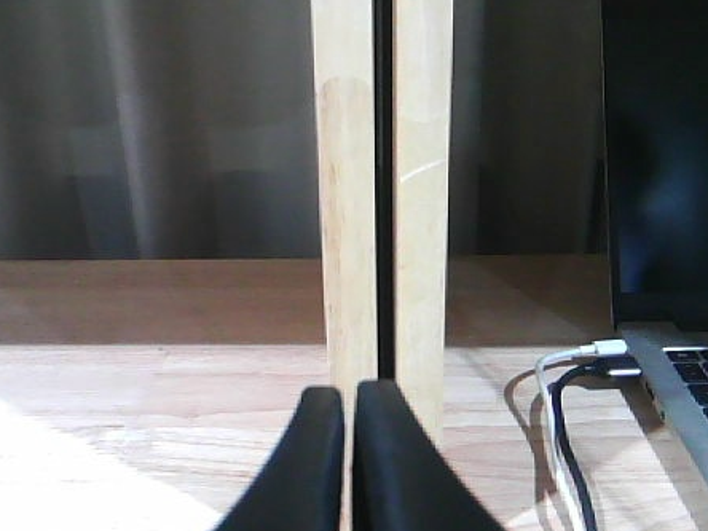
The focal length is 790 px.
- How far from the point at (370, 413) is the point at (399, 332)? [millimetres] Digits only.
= 180
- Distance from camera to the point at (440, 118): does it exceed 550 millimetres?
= No
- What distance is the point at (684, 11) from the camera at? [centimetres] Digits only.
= 47.6
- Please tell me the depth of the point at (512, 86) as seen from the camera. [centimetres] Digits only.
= 61.7
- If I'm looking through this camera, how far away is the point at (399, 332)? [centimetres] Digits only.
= 28.5
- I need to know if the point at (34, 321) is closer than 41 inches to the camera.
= Yes
